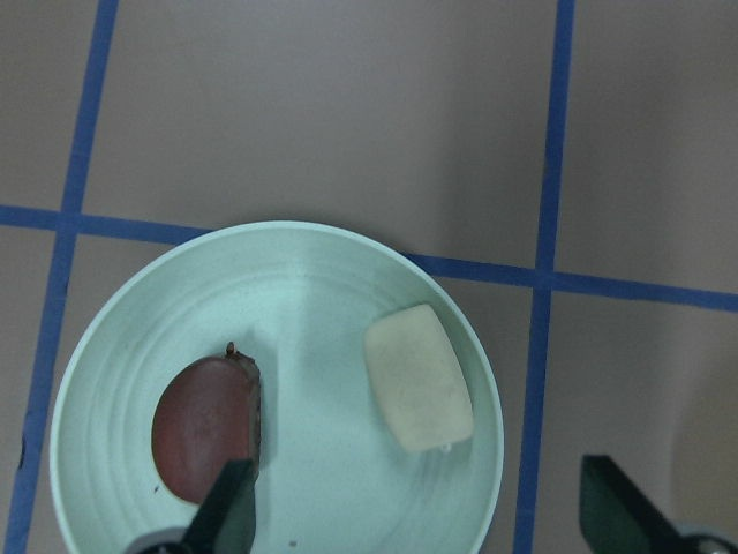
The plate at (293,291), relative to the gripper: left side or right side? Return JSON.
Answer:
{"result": "left"}
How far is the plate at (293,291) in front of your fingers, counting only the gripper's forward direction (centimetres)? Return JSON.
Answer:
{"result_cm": 10.6}
